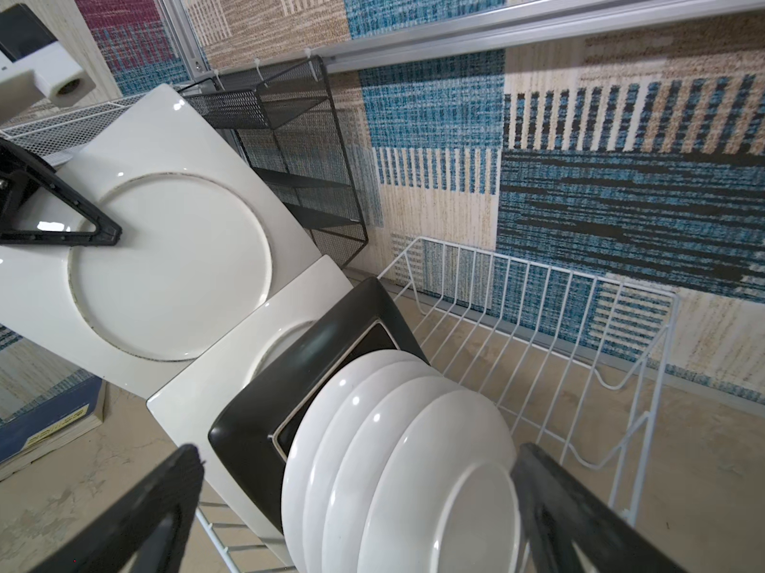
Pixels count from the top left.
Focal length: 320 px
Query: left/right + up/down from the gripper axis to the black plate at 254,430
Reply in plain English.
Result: The in-plane displacement from the gripper axis to the black plate at 254,430 amounts to 7.6 cm to the left and 11.4 cm down.
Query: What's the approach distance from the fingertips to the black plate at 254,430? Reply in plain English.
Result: The gripper's remaining advance to be level with the black plate at 254,430 is 10.8 cm.
